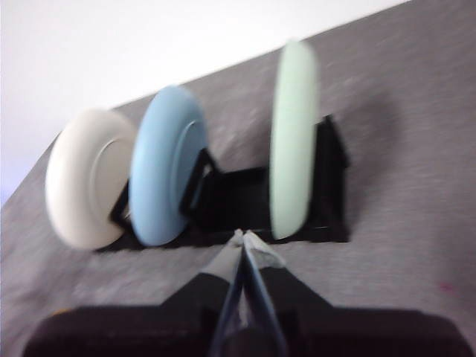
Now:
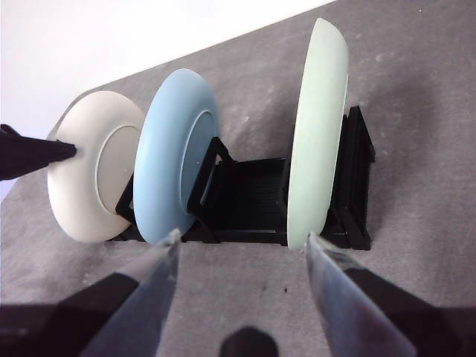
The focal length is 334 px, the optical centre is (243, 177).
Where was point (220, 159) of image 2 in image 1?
[209, 170]
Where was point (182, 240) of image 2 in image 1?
[174, 245]
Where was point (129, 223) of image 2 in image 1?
[120, 234]
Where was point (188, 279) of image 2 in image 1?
[179, 283]
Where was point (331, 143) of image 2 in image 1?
[309, 134]
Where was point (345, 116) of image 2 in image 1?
[321, 123]
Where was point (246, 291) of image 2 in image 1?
hidden
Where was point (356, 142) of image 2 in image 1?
[331, 145]
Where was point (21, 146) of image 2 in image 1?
moved
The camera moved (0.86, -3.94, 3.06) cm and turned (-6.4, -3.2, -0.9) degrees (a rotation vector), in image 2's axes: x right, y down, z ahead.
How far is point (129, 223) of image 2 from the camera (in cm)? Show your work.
Same point in image 1: (120, 234)
Lens distortion: small
With the camera's turn undone = (120, 234) rotated by (6.4, 3.2, 0.9) degrees = (142, 194)
Disparity in y = 194 − 223 = -29 px
Pixels from centre = 194 − 177 = 17 px
Depth = (focal length × move down − pixels from centre × move ahead) ÷ disparity = (334 × (-3.94) − 17 × 3.06) ÷ (-29) = (-1315.96 − 52.02) ÷ (-29) = -1367.98 ÷ (-29) = 47.2 cm
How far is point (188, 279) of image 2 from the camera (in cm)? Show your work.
Same point in image 1: (179, 283)
Lens distortion: small
With the camera's turn undone = (179, 283) rotated by (6.4, 3.2, 0.9) degrees = (198, 242)
Disparity in y = 242 − 279 = -37 px
Pixels from centre = 242 − 177 = 65 px
Depth = (focal length × move down − pixels from centre × move ahead) ÷ disparity = (334 × (-3.94) − 65 × 3.06) ÷ (-37) = (-1315.96 − 198.9) ÷ (-37) = -1514.86 ÷ (-37) = 40.9 cm
